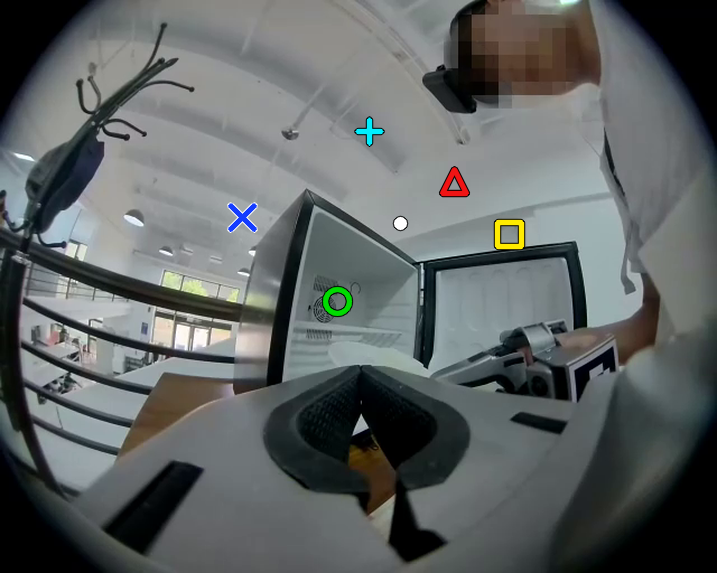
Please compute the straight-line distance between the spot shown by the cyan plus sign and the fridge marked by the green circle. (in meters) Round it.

About 3.3 m

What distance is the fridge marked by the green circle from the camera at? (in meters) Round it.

About 0.5 m

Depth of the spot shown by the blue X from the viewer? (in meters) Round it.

About 4.2 m

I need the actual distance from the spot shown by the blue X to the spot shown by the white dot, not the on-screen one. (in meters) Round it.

About 4.5 m

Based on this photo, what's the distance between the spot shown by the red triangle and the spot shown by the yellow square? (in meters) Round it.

About 1.3 m

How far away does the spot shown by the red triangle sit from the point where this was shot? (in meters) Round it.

About 2.3 m

